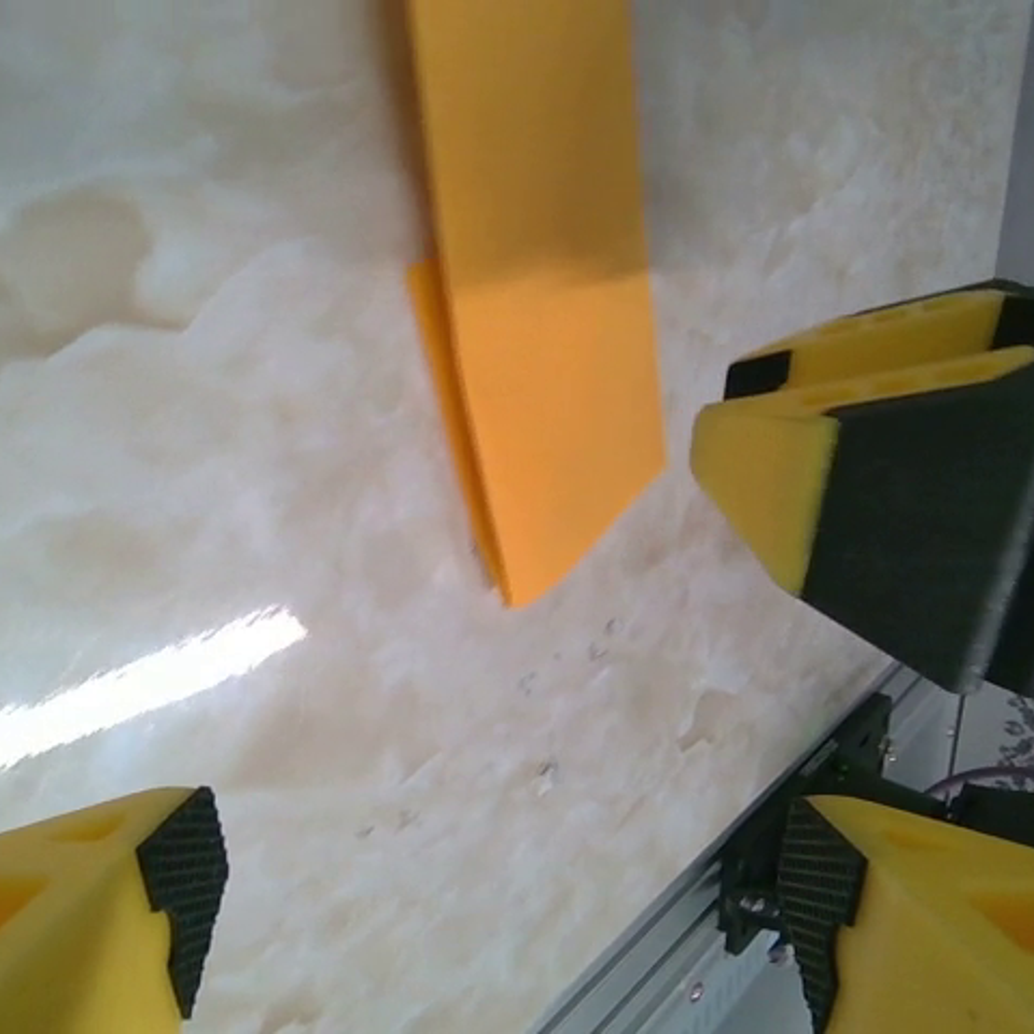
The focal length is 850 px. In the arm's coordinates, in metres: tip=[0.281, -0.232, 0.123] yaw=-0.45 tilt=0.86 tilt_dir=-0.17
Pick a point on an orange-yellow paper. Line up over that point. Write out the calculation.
Orange-yellow paper: pixel (533, 302)
Where the gripper would land: (85, 606)
Offset right in the image ≈ 0.125 m
Offset up in the image ≈ 0.059 m
Image right, in the arm's axes = (cos(yaw), sin(yaw)) = (cos(-0.45), sin(-0.45)) = (0.900, -0.435)
Image up, in the arm's axes = (-sin(yaw), cos(yaw)) = (0.435, 0.900)
Move = offset right · image right + offset up · image up = 0.125 · (0.900, -0.435) + 0.059 · (0.435, 0.900) = (0.138, -0.001) m
Goal = tip + move = (0.281, -0.232) + (0.138, -0.001) = (0.419, -0.233) m
Length of the move = √(0.138² + (-0.001)²) = 0.138 m
Lined up already (within 0.02 m)? 0.138 ≥ 0.02, so no
